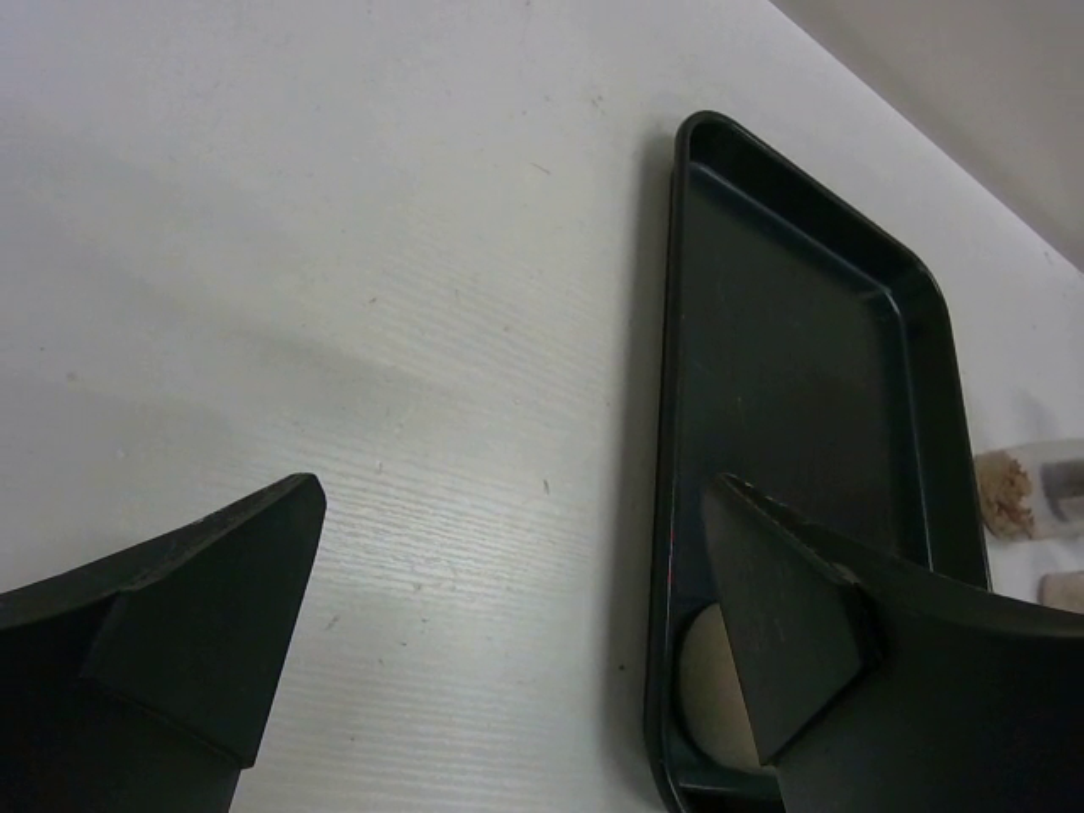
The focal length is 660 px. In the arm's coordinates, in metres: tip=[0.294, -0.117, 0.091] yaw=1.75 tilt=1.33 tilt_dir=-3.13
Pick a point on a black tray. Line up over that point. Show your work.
Black tray: at (810, 380)
Where the gripper would land: (378, 549)
Gap right in the image: about 0.238 m
Gap up in the image: about 0.118 m
Image right, in the arm's axes = (cos(yaw), sin(yaw)) = (cos(1.75), sin(1.75)) = (-0.178, 0.984)
Image up, in the arm's axes = (-sin(yaw), cos(yaw)) = (-0.984, -0.178)
Move = gap right * image right + gap up * image up = 0.238 * (-0.178, 0.984) + 0.118 * (-0.984, -0.178) = (-0.158, 0.213) m
New position = tip + move = (0.294, -0.117) + (-0.158, 0.213) = (0.136, 0.096) m
Distance to move = sqrt((-0.158)^2 + 0.213^2) = 0.265 m
Lined up before moving (within 0.02 m)? 0.265 >= 0.02, so no
